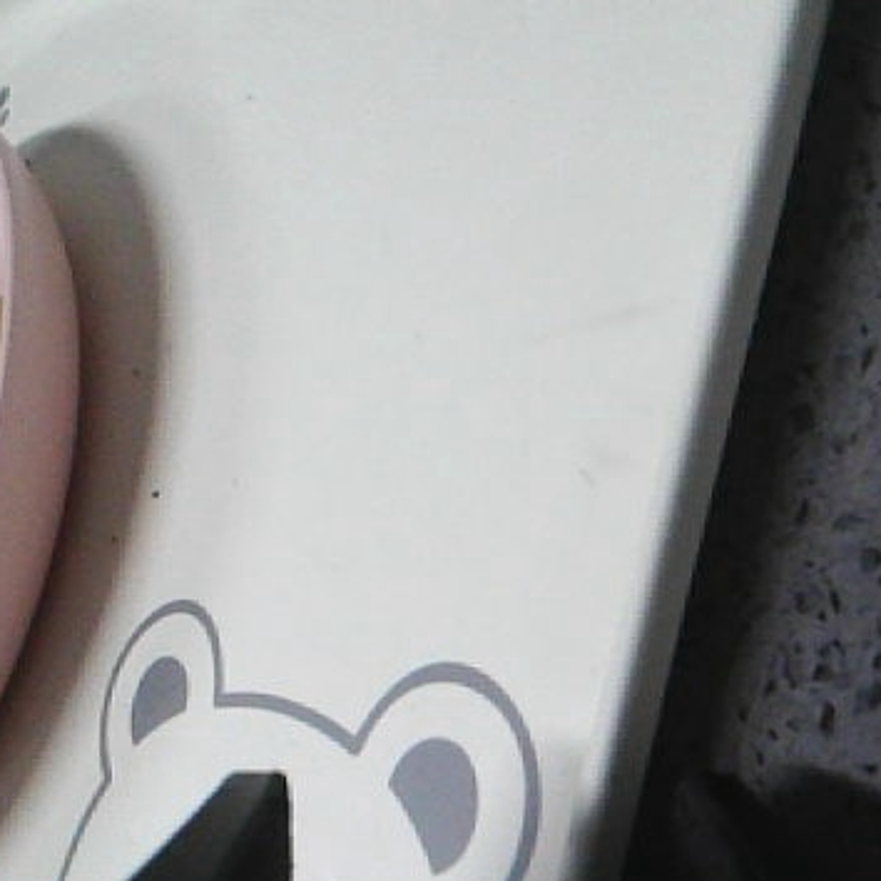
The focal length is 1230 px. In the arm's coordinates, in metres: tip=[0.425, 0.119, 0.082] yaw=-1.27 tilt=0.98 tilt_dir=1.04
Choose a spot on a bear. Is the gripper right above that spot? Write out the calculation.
Bear: at (419, 775)
Where the gripper would land: (595, 866)
Gap right in the image ≈ -0.031 m
Gap up in the image ≈ 0.012 m
Image right, in the arm's axes = (cos(yaw), sin(yaw)) = (cos(-1.27), sin(-1.27)) = (0.296, -0.955)
Image up, in the arm's axes = (-sin(yaw), cos(yaw)) = (0.955, 0.296)
Move = gap right * image right + gap up * image up = -0.031 * (0.296, -0.955) + 0.012 * (0.955, 0.296) = (0.002, 0.033) m
New position = tip + move = (0.425, 0.119) + (0.002, 0.033) = (0.427, 0.152) m
Length of the move = sqrt(0.002^2 + 0.033^2) = 0.033 m
Lined up (within 0.02 m)? 0.033 >= 0.02, so no
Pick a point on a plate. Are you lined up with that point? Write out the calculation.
Plate: at (6, 449)
Where the gripper would land: (595, 866)
Gap right in the image ≈ -0.116 m
Gap up in the image ≈ 0.072 m
Image right, in the arm's axes = (cos(yaw), sin(yaw)) = (cos(-1.27), sin(-1.27)) = (0.296, -0.955)
Image up, in the arm's axes = (-sin(yaw), cos(yaw)) = (0.955, 0.296)
Move = gap right * image right + gap up * image up = -0.116 * (0.296, -0.955) + 0.072 * (0.955, 0.296) = (0.034, 0.132) m
New position = tip + move = (0.425, 0.119) + (0.034, 0.132) = (0.459, 0.251) m
Length of the move = sqrt(0.034^2 + 0.132^2) = 0.136 m
Lined up (within 0.02 m)? 0.136 >= 0.02, so no
